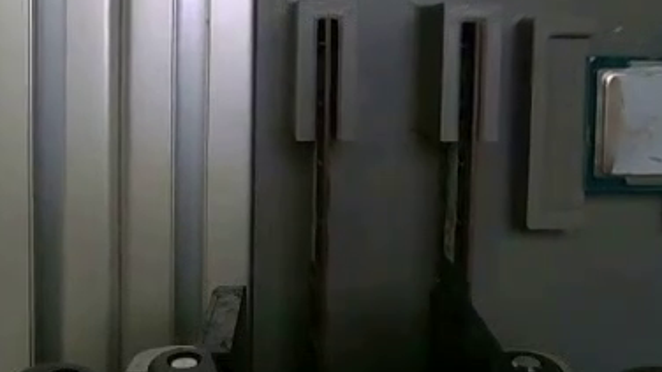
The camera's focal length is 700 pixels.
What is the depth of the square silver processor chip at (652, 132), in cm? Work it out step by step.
Physical size ≈ 3.3 cm
Opposite edges: (652, 62), (652, 182)
Apparent size = 182 − 62 = 120 px
Distance from the camera = focal length × physical size ÷ apparent size = 700 × 3.3 ÷ 120 = 19.2 cm
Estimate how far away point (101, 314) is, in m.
0.198
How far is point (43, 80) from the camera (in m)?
0.193
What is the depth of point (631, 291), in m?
0.201
